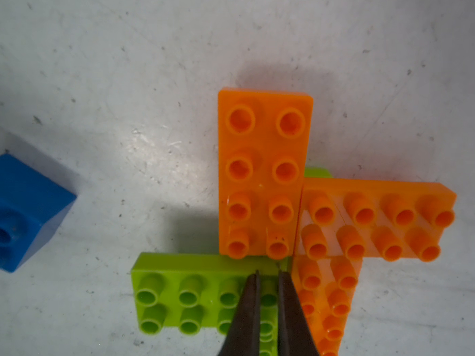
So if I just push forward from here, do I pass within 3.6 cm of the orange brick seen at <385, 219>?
Nope

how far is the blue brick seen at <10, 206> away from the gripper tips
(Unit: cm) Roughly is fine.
About 10 cm

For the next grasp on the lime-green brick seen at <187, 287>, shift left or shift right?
Left

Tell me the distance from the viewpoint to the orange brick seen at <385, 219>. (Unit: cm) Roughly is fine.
About 10 cm

